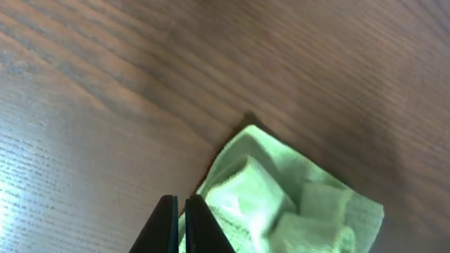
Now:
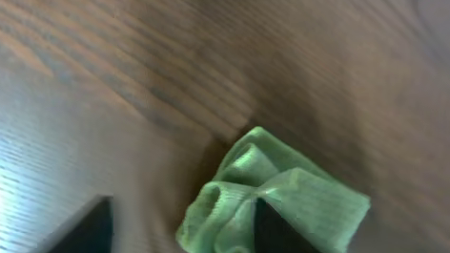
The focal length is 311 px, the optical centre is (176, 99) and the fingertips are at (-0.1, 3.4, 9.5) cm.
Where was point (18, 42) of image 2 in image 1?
out of view
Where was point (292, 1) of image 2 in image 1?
out of view
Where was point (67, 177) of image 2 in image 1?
[25, 182]
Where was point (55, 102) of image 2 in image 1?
[7, 97]
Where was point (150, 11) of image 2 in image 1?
out of view
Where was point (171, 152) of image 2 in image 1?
[144, 148]
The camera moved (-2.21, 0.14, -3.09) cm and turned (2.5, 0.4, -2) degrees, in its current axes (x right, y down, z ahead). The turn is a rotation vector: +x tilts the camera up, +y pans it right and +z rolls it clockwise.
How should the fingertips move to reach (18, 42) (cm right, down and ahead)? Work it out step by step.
In image 1: out of view, so can't triangulate
Depth ≈ 22.3 cm
Right of the camera ≈ -11.5 cm
Down from the camera ≈ -4.2 cm
Offset = (right, down, depth) - fingertips = (-11.5, -4.2, 22.3) - (-0.1, 3.4, 9.5) = (-11.4, -7.6, 12.8) cm
If I closed now, would that point be between the fingertips? no
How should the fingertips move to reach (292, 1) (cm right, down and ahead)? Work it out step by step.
In image 1: out of view, so can't triangulate
Depth ≈ 29.2 cm
Right of the camera = (x - centre x) × depth / focal length = (292 - 176) × 29.2 / 311 = 10.9 cm
Down from the camera = (y - centre y) × depth / focal length = (1 - 99) × 29.2 / 311 = -9.2 cm
Offset = (right, down, depth) - fingertips = (10.9, -9.2, 29.2) - (-0.1, 3.4, 9.5) = (11.0, -12.6, 19.7) cm
If I closed now, would that point be between the fingertips? no
